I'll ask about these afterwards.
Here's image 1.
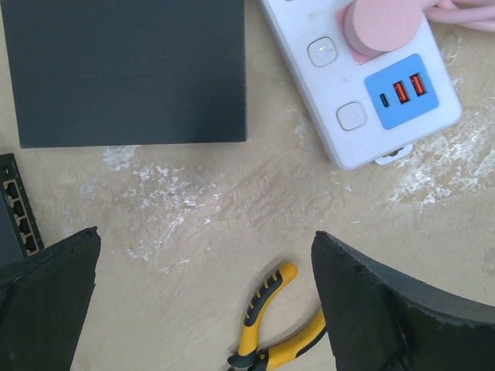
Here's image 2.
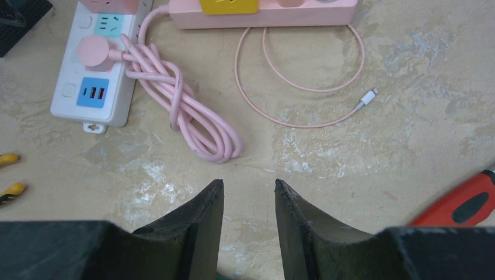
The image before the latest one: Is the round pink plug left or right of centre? right
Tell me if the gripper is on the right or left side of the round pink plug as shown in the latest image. right
